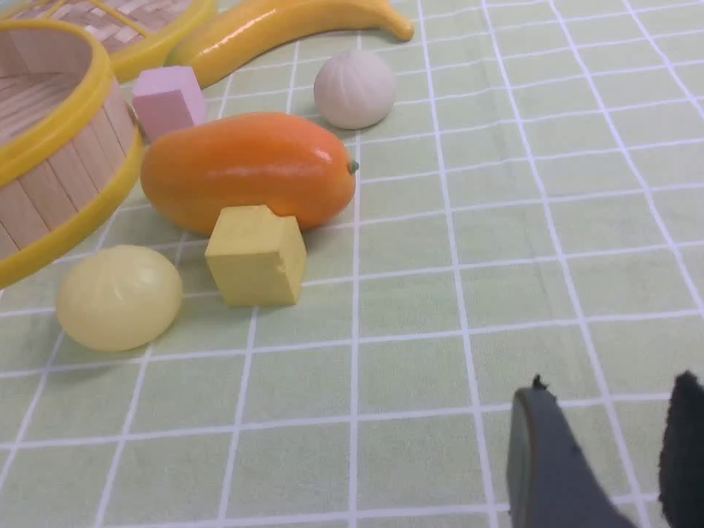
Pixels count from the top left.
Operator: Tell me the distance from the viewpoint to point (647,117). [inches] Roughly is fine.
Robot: Approximately 15 inches.
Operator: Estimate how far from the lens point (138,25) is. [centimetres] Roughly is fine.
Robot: I'd say 52 centimetres.
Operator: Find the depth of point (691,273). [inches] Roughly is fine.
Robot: I'd estimate 12 inches.
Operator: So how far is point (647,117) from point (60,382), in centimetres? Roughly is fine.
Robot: Close to 34 centimetres.
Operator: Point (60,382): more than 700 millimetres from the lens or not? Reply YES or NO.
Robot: NO
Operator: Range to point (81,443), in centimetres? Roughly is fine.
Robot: It's roughly 28 centimetres from the lens.
